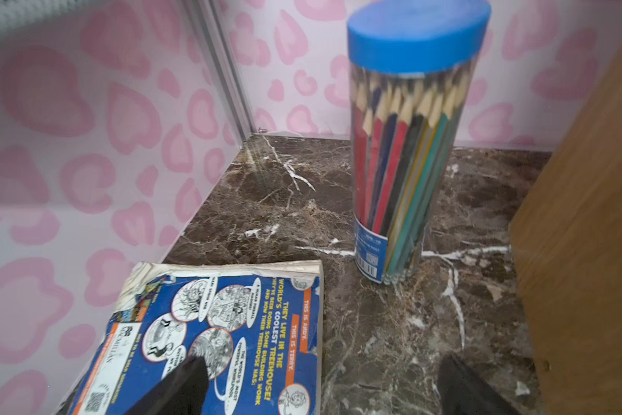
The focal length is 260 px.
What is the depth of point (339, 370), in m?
0.221
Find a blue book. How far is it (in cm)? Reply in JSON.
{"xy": [239, 315], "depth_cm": 23.0}
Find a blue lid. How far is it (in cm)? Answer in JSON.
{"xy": [411, 33], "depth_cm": 11.5}
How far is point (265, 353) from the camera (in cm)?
21.0
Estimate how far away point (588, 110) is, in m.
0.184
